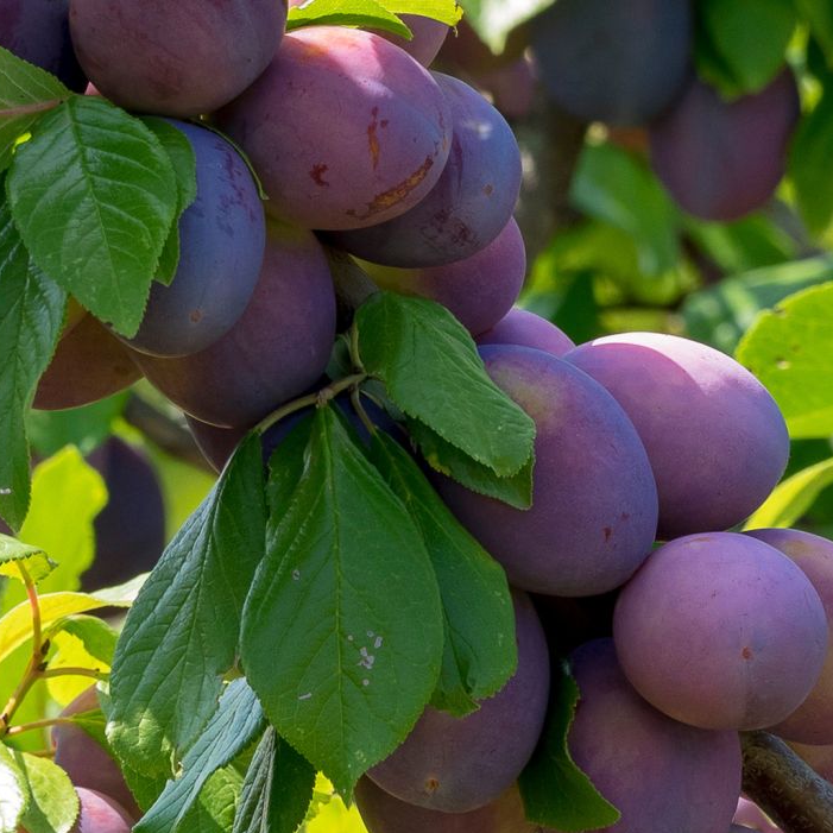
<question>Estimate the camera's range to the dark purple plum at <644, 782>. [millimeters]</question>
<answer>Approx. 459 mm</answer>
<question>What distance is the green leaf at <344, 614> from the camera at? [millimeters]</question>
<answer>Approx. 435 mm</answer>
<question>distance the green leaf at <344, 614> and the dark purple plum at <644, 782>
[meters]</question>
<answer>Approx. 0.074 m</answer>
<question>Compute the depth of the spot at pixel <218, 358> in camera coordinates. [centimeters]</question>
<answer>Approx. 45.3 cm</answer>
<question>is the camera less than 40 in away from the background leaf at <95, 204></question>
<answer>Yes</answer>
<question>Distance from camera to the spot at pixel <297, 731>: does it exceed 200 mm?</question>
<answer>Yes</answer>
